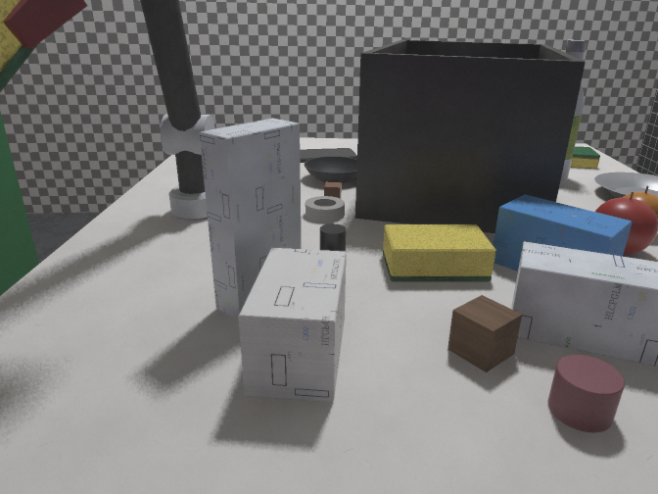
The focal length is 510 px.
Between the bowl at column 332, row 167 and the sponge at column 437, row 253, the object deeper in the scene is the bowl.
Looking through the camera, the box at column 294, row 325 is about 356 millimetres away.
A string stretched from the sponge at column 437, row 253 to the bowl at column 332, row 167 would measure 425 millimetres.
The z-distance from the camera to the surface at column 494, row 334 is 402 millimetres.
